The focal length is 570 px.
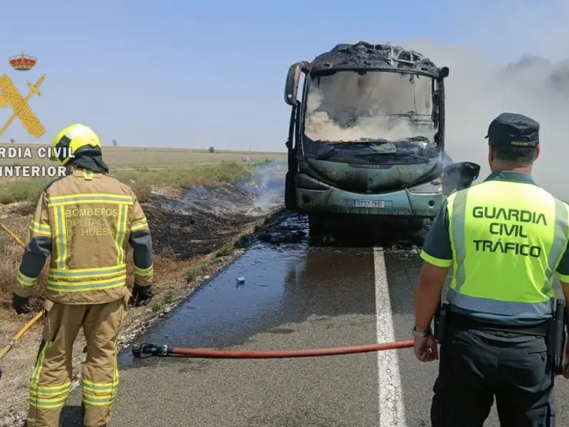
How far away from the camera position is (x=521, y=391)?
2.36 m

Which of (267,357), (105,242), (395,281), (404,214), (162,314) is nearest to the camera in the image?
(105,242)

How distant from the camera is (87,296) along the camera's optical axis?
3488 mm

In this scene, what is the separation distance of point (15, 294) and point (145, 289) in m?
0.79

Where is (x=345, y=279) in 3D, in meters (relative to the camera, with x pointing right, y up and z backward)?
(0.86, -0.93, -8.09)

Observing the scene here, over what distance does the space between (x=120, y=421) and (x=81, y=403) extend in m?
0.46

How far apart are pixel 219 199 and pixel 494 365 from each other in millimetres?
22408

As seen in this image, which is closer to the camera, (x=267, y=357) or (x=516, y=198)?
(x=516, y=198)

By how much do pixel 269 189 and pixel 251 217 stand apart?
1306 centimetres

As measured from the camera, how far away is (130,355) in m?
5.13

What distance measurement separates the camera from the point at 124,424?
3794 mm

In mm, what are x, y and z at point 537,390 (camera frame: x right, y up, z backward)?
(1048, -734, -2356)

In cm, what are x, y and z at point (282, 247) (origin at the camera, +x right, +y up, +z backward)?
(-4, -65, -1093)

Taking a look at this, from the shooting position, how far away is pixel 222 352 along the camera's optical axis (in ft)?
16.2

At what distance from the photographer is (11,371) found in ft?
19.8

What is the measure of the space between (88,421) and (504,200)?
2.70 m

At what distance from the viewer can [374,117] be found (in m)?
10.4

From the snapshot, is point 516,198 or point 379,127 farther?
point 379,127

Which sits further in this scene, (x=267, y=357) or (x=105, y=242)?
(x=267, y=357)

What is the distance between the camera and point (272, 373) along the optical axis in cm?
462

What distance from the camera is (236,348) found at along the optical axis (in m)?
5.32

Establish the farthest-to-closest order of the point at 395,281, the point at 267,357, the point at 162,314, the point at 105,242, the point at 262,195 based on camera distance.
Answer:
the point at 262,195, the point at 395,281, the point at 162,314, the point at 267,357, the point at 105,242

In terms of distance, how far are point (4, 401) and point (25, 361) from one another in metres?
1.91
